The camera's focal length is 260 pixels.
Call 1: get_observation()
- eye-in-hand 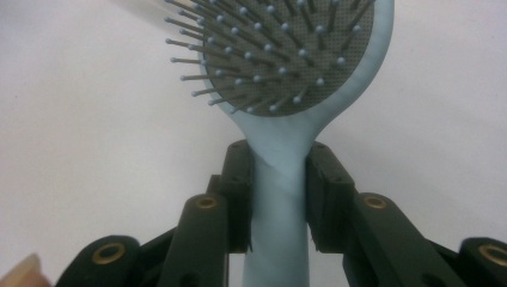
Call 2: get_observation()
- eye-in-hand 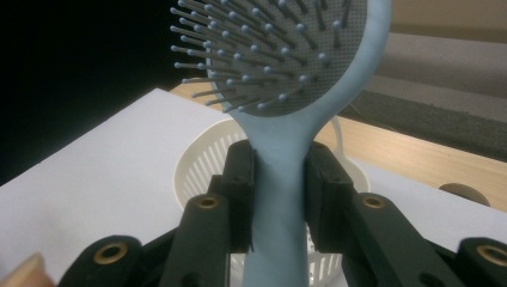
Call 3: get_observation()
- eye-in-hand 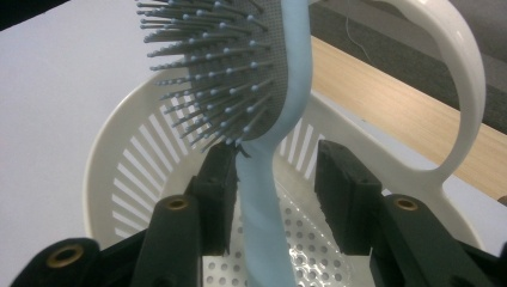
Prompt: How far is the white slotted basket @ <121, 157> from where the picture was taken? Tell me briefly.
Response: The depth is 127 mm.

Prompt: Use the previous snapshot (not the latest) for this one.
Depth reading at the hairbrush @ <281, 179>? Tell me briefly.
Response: Depth: 89 mm.

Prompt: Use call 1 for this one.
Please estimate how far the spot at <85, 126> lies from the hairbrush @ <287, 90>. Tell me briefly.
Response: About 196 mm apart.

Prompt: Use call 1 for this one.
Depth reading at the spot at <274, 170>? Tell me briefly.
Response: Approximately 90 mm.

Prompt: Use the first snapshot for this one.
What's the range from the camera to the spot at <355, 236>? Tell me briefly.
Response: The depth is 69 mm.

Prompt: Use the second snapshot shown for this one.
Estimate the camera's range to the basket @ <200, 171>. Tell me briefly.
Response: I'd estimate 263 mm.

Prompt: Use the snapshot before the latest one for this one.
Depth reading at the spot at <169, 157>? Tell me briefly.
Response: Depth: 399 mm.

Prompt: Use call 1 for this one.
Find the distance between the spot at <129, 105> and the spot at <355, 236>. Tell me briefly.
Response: My estimate is 205 mm.

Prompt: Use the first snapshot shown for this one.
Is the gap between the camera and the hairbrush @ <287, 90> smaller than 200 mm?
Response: yes

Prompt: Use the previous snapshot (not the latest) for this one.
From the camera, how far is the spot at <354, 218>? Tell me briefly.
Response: I'd say 68 mm.

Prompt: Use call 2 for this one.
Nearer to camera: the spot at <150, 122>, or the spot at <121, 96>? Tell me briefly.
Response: That's the spot at <150, 122>.

